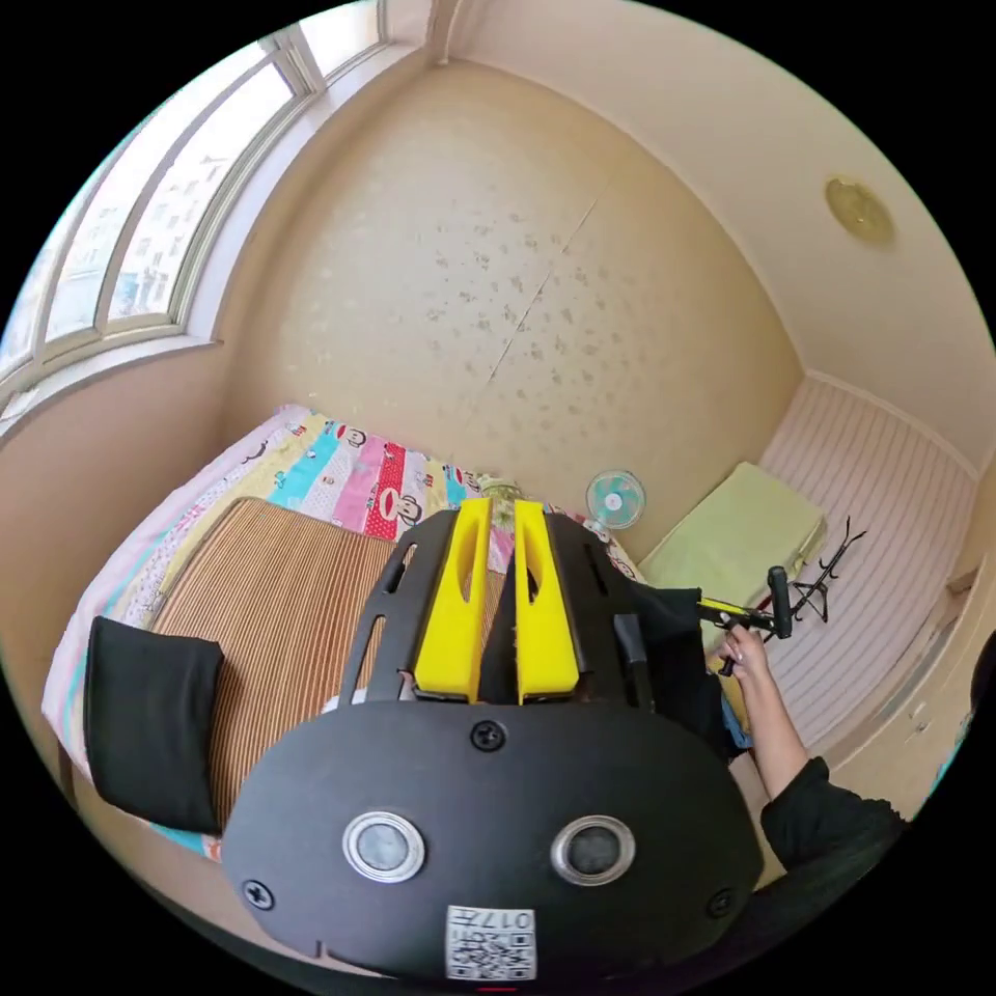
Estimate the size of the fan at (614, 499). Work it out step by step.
Real size: about 44.6 cm
Endpoints: (587, 499), (644, 499)
Size in the image = 644 - 587 = 57 px
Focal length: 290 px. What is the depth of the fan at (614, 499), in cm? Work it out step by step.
Depth = focal length * real size / size in the image = 290 * 44.6 / 57 = 226.9 cm
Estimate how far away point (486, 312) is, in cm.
158.6
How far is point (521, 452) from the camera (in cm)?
216.7
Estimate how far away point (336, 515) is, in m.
1.120
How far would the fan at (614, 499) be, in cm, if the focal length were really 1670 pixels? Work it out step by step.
Depth = focal length * real size / size in the image = 1670 * 44.6 / 57 = 1306.7 cm
